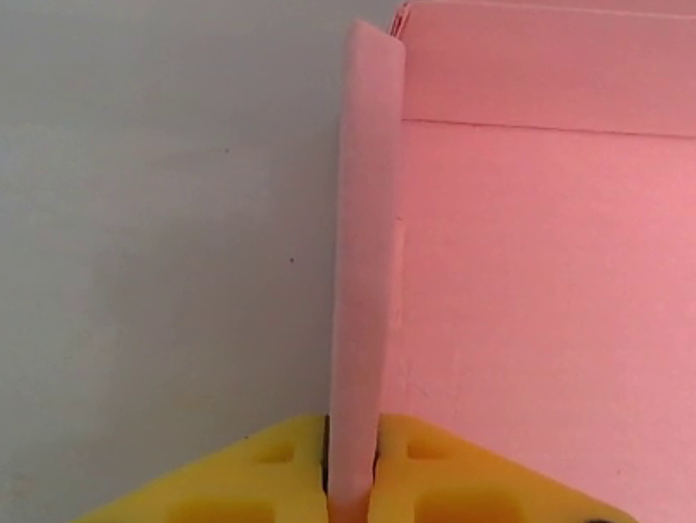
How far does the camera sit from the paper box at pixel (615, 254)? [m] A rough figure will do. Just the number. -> 0.12
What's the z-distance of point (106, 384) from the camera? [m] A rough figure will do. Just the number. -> 0.10
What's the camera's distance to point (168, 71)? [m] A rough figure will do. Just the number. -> 0.11
